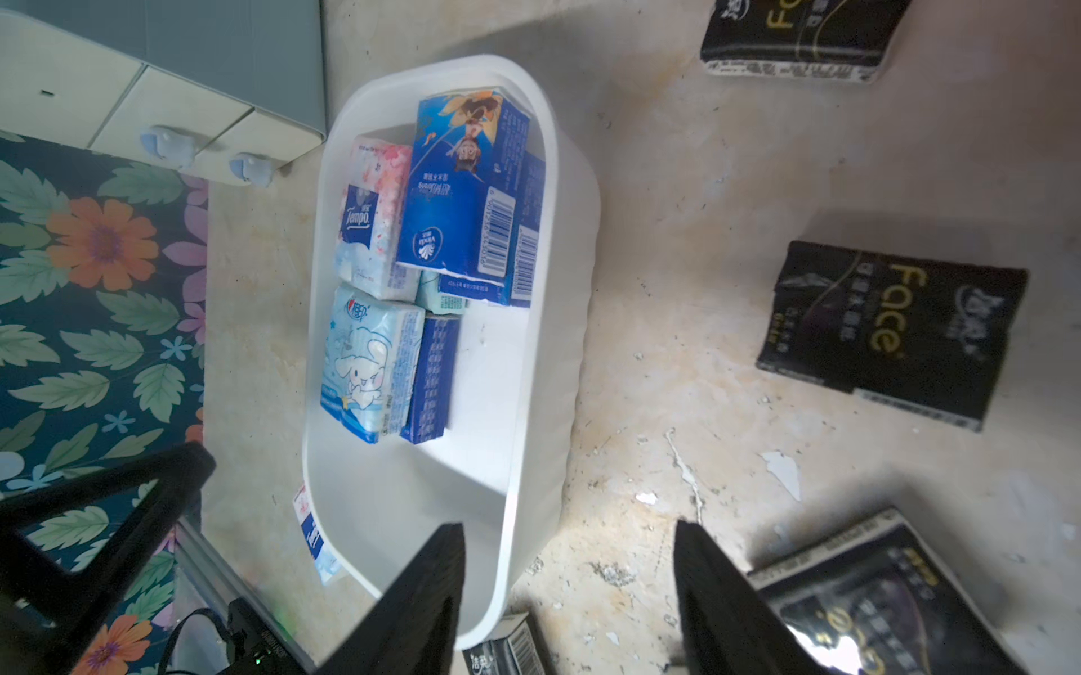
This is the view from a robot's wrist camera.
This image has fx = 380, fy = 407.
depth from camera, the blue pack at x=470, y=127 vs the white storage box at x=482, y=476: closer
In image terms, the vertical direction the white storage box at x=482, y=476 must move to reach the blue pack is up.
